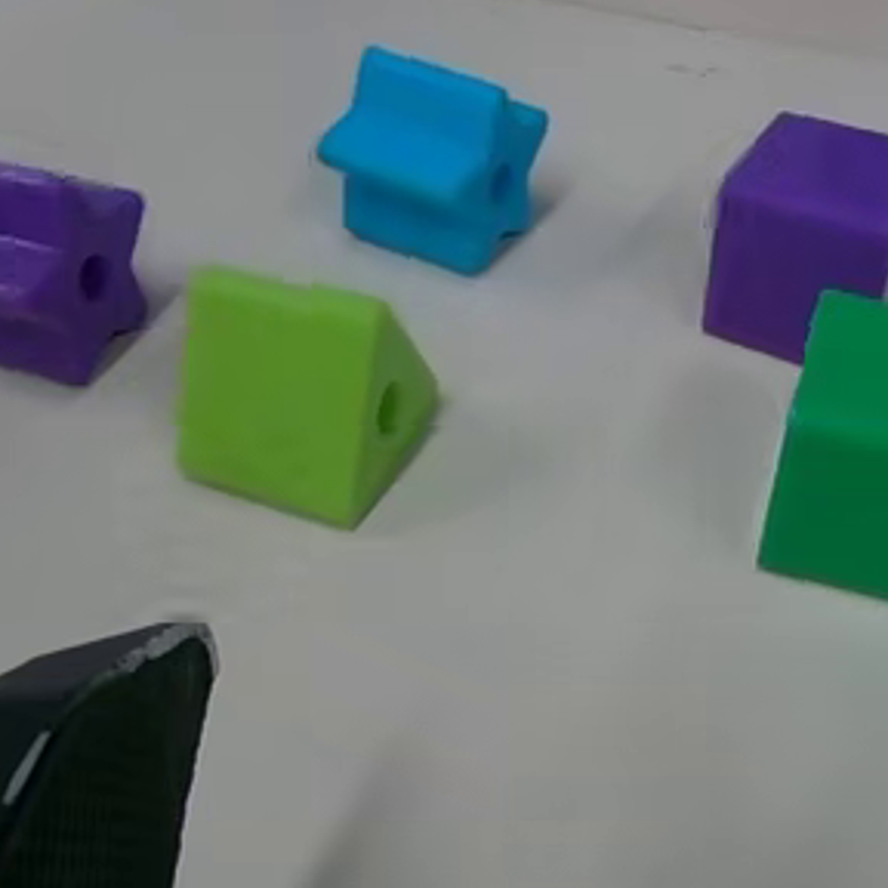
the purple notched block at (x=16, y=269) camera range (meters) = 0.189
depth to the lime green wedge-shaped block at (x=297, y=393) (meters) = 0.169
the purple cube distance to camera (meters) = 0.182
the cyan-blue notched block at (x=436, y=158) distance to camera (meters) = 0.203
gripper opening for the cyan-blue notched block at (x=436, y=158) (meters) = 0.037
